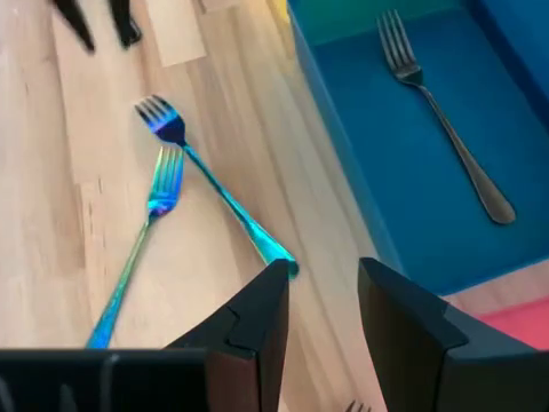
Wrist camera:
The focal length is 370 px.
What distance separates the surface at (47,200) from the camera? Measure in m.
Approximately 0.308m.
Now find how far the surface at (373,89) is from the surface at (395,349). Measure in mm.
Approximately 283mm.
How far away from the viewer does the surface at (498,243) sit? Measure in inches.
Approximately 10.4in.
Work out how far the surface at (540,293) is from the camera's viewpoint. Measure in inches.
Approximately 9.8in.
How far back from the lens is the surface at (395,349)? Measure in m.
Approximately 0.076m.
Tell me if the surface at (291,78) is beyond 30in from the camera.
No.
